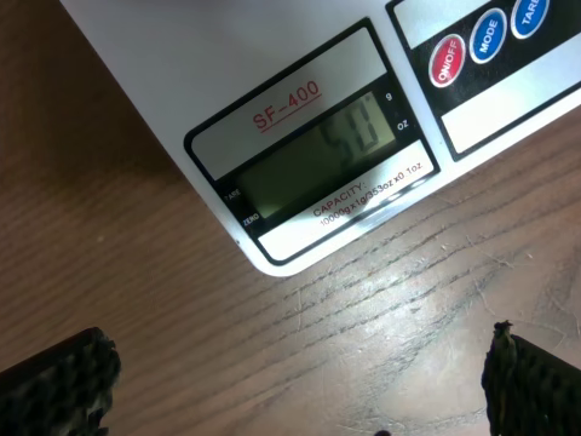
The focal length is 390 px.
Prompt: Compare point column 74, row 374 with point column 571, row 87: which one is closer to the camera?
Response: point column 74, row 374

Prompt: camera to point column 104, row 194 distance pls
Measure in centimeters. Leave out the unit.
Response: 15

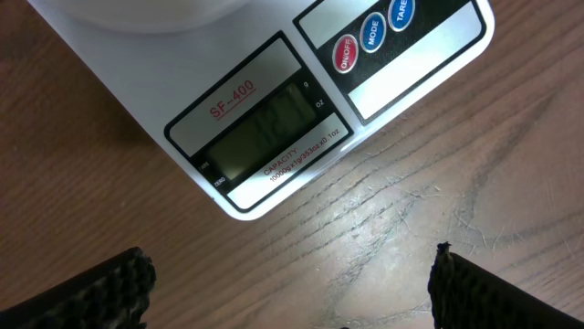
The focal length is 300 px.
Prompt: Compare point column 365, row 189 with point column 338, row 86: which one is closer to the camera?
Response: point column 338, row 86

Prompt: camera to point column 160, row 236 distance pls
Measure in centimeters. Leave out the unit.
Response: 17

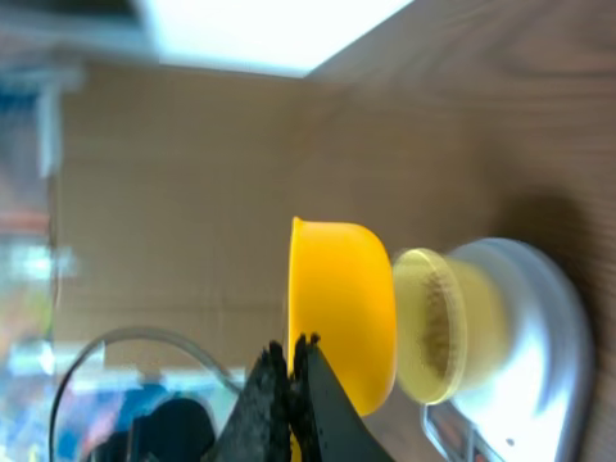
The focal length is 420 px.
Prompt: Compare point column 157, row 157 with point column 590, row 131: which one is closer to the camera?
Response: point column 590, row 131

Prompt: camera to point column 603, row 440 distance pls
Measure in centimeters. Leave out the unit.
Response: 28

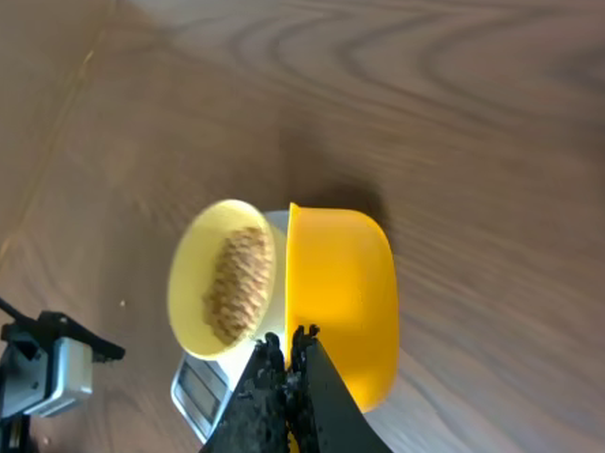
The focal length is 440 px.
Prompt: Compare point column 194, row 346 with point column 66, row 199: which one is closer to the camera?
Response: point column 194, row 346

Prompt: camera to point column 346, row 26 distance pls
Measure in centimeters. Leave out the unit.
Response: 44

